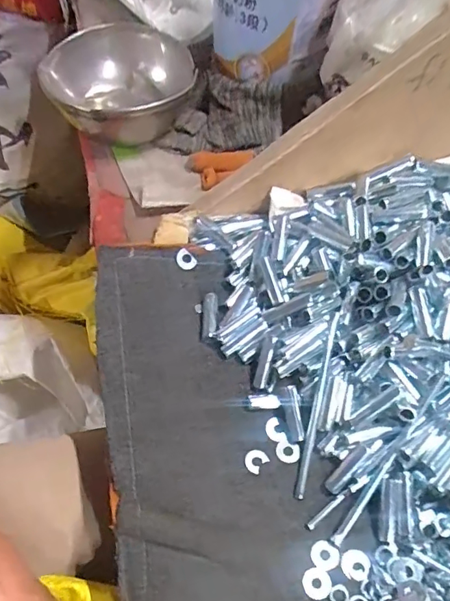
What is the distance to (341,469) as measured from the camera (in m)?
0.337

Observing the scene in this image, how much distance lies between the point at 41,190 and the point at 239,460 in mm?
787

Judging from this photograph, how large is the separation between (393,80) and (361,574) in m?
0.362

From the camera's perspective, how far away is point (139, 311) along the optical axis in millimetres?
399

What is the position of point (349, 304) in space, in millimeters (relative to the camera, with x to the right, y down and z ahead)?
(102, 6, 398)

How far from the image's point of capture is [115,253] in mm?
407

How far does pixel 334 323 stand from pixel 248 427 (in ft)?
0.352

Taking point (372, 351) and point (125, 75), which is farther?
point (125, 75)

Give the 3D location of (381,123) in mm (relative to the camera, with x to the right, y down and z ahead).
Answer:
(129, -143, 423)

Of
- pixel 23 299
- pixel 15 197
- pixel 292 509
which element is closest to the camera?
pixel 292 509

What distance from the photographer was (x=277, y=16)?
0.508 meters

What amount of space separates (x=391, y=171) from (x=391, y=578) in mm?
346

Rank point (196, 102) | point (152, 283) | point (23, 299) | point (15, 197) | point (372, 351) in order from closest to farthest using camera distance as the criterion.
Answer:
1. point (372, 351)
2. point (152, 283)
3. point (196, 102)
4. point (23, 299)
5. point (15, 197)

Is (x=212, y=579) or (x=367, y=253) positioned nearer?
(x=212, y=579)

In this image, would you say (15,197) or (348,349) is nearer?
(348,349)

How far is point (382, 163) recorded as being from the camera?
18.16 inches

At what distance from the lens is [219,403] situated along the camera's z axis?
36.9 centimetres

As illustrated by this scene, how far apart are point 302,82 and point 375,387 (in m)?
0.352

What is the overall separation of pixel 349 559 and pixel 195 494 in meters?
0.117

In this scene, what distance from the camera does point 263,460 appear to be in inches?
13.58

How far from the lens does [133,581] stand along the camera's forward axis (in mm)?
296

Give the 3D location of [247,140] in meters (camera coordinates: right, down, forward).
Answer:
(0.023, -0.165, 0.532)

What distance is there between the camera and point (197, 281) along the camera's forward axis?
42.3 cm
